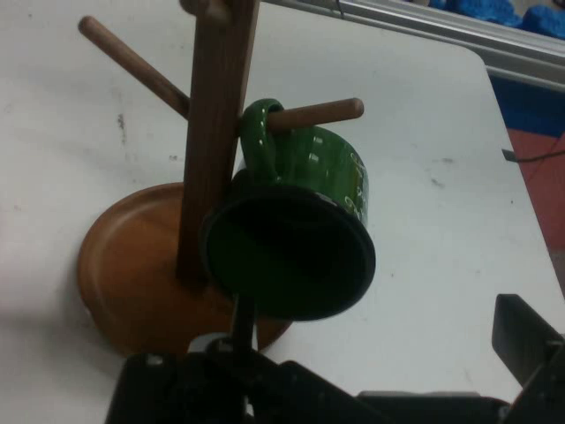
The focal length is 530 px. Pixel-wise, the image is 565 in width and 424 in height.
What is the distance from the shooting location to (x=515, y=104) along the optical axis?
95.9 centimetres

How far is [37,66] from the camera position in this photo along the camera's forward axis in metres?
0.498

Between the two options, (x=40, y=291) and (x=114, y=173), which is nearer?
(x=40, y=291)

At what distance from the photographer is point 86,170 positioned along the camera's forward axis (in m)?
0.423

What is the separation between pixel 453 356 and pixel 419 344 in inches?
0.95

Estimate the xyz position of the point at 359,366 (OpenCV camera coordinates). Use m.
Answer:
(0.050, 0.102, 0.353)

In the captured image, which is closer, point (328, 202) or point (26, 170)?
point (328, 202)

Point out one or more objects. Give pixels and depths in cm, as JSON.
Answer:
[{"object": "green mug", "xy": [291, 239], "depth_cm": 32.5}]

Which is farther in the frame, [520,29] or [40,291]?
[520,29]

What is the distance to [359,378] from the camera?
34.7 centimetres

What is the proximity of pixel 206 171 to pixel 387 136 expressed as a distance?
0.980 ft

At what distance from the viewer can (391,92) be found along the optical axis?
588 mm

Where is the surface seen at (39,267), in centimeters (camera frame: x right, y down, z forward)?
(-16.1, 3.7, 35.6)

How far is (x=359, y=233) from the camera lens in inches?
9.90

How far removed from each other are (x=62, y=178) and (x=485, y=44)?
70.8 cm

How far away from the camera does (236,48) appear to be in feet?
0.739

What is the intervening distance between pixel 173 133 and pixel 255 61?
0.512 feet

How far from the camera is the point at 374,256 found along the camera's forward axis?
0.259m
